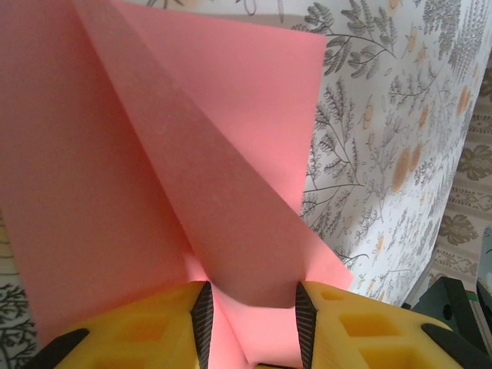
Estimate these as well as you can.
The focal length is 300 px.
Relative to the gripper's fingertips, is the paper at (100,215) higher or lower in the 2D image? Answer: In the 2D image, the paper at (100,215) appears higher than the gripper's fingertips.
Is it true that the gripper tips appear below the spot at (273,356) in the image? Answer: No.
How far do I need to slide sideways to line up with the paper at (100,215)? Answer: 0.037 m to the left, more or less.
